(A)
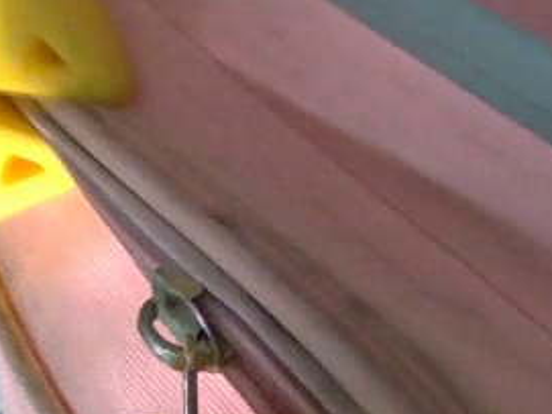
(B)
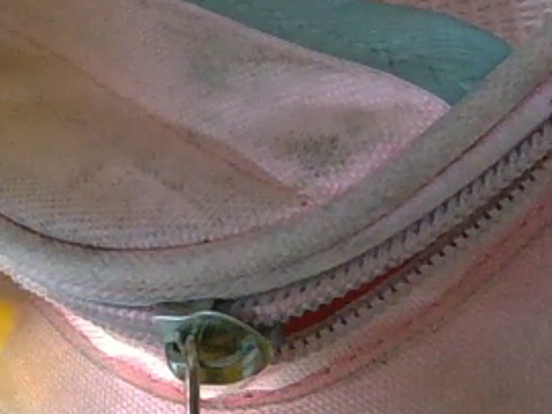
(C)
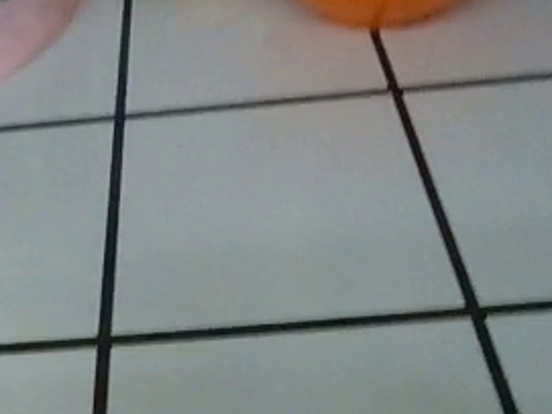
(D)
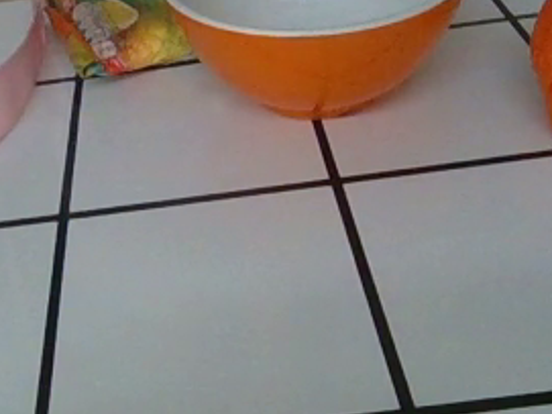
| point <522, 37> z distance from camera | 36.6 cm |
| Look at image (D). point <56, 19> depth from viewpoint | 37.4 cm |
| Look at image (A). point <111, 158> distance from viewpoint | 10.5 cm |
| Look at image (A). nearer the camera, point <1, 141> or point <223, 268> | Point <223, 268> |
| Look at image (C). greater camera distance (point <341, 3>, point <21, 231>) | Point <341, 3> |
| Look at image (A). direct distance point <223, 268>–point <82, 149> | 3.1 cm |
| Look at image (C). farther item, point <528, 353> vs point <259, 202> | Point <259, 202> |
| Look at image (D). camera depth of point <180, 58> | 35.8 cm |
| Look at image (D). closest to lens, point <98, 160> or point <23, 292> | Point <23, 292> |
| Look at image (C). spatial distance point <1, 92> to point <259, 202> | 12.1 cm |
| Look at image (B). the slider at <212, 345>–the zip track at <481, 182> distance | 3.5 cm |
